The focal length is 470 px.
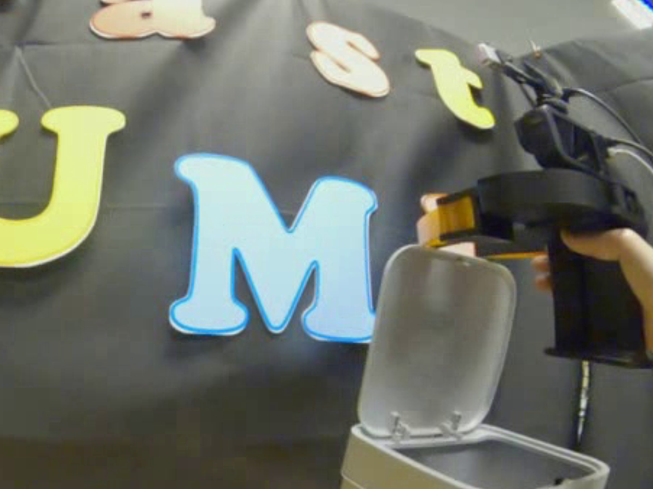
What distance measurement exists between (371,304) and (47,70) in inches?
27.50

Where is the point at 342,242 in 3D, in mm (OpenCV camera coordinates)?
(27, -5, 774)

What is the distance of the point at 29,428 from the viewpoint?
0.500m

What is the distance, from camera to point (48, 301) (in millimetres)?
560

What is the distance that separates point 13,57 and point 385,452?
34.01 inches

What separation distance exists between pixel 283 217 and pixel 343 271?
0.135m

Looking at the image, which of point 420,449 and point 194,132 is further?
point 194,132

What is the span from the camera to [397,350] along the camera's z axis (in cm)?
46.1

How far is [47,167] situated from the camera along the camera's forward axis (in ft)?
2.029

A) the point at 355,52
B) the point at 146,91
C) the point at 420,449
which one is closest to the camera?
the point at 420,449

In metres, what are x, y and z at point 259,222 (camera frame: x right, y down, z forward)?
(-0.100, -0.038, 0.714)

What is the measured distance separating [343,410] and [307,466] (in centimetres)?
11.9

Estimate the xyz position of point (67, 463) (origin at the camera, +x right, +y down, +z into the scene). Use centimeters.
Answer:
(-35.6, 35.6, 51.2)

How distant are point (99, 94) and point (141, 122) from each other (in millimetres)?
96

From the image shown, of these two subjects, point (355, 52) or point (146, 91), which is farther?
point (355, 52)

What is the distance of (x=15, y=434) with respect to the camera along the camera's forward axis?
0.488m

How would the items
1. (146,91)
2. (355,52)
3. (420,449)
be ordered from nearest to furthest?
(420,449) → (146,91) → (355,52)

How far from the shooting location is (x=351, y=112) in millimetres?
884

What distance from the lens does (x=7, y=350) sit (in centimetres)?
51.5

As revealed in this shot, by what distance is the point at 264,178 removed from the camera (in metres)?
0.755

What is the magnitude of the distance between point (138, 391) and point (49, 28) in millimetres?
756

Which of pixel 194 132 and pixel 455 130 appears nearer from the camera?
pixel 194 132

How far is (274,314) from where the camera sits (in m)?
0.689
